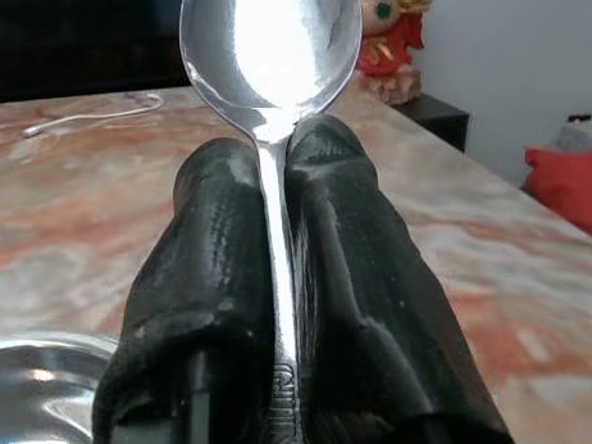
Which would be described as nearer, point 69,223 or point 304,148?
point 304,148

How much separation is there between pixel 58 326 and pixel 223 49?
22.9 centimetres

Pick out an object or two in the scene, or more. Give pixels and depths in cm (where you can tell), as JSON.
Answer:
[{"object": "spoon", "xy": [273, 18], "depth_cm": 11.6}, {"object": "thin pale cord", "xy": [91, 116]}]

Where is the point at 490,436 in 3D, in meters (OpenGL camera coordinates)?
(0.024, -0.027, -0.069)

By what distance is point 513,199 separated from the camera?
1.459ft

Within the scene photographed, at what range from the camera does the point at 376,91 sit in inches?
49.66

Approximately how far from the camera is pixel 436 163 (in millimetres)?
519

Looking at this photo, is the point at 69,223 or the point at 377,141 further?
the point at 377,141

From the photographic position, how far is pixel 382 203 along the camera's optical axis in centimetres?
7.5

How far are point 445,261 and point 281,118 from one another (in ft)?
0.888

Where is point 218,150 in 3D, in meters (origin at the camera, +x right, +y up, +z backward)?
(-0.013, 0.012, -0.087)

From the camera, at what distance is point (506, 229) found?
15.71 inches

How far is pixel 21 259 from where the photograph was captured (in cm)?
35.1

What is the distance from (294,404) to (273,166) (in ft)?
0.155

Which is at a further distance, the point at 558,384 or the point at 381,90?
the point at 381,90

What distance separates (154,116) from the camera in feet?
2.255

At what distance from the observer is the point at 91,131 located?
24.64 inches

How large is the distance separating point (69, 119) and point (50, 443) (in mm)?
567
